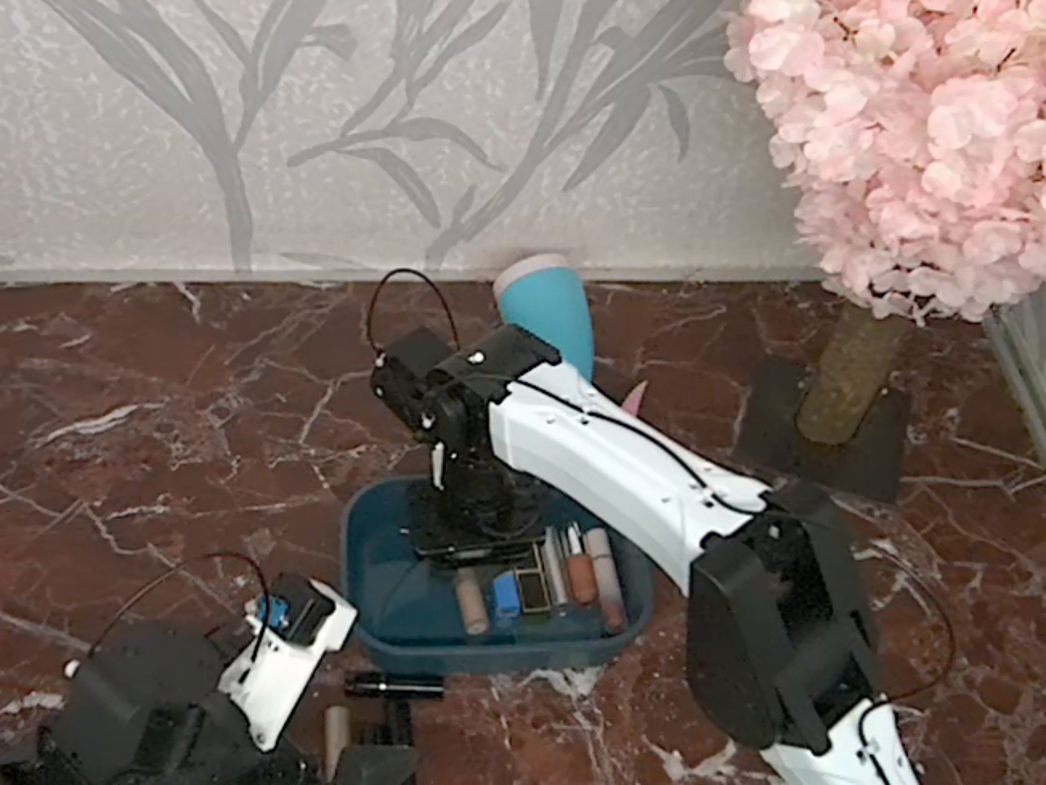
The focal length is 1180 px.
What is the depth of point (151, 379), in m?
1.150
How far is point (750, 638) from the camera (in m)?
0.609
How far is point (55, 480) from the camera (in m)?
1.080
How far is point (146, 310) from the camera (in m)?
1.215
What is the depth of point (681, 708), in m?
0.940
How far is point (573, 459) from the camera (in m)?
0.705
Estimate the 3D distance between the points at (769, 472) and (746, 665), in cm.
50.7
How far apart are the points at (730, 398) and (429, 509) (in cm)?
38.1
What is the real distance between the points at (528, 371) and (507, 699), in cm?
31.9
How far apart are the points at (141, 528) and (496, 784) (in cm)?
37.7
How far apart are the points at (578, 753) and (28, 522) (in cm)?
51.3
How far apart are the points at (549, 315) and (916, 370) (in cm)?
36.9
